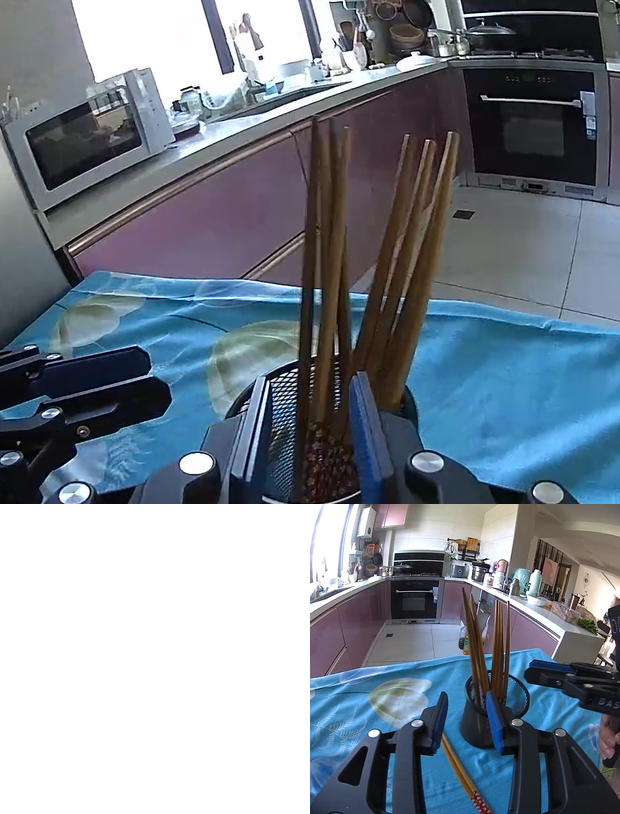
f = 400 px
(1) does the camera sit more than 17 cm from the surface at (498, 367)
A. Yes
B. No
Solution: A
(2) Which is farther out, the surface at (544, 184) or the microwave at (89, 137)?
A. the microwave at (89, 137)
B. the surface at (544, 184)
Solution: B
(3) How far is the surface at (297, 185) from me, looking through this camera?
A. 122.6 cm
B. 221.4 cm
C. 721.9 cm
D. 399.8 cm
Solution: A
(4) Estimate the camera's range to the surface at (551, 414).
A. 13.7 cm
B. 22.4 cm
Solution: B
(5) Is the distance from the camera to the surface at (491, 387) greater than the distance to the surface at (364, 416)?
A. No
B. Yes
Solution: B
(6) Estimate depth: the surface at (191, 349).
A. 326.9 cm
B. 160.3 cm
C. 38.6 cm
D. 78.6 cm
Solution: C
